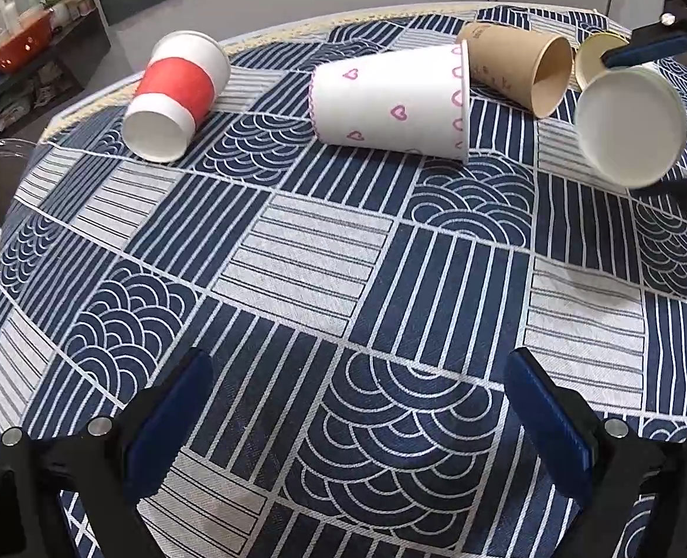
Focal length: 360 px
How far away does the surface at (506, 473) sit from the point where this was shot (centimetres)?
The surface at (506, 473) sits about 11.8 cm away.
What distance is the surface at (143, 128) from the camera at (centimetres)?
That's 20.3 cm.
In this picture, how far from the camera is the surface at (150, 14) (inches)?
Looks like 25.8 in.
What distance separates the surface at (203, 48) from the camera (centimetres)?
About 21.9 cm from the camera.
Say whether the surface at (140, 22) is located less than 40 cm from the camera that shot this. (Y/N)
N.
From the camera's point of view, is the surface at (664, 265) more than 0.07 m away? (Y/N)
Y.
